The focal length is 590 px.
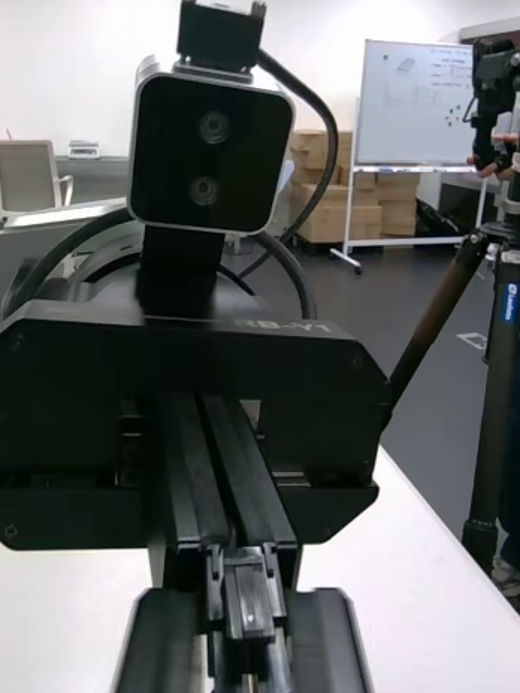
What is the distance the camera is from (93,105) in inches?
166.93

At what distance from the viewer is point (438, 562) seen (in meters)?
0.653

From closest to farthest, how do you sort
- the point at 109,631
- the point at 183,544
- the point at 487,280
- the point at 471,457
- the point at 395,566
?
the point at 183,544
the point at 109,631
the point at 395,566
the point at 471,457
the point at 487,280

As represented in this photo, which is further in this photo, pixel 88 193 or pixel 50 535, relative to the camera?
pixel 88 193

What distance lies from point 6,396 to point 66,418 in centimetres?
1.6

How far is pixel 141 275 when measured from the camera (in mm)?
209

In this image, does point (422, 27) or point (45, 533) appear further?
point (422, 27)

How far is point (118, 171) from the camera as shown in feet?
14.592

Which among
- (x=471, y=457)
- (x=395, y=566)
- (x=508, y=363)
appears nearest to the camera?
(x=395, y=566)

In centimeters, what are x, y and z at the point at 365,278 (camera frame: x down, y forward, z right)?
(-51.3, 440.6, 78.7)

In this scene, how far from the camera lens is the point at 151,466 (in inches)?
5.78

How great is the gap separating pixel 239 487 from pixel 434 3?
5565 mm

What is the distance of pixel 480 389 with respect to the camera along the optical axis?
9.122 feet

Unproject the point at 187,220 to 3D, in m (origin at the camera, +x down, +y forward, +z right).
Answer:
(-0.040, 0.186, -0.023)

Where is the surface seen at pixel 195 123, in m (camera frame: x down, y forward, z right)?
(-0.065, 0.169, -0.019)

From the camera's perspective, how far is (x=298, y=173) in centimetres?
494.6

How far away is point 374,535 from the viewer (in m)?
0.687

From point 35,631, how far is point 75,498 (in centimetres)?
47.5

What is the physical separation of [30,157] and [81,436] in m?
4.062

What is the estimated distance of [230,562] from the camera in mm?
104

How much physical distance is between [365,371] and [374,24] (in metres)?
5.217

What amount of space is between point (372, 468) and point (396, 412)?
96.15 inches

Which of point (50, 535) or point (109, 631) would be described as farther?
point (109, 631)
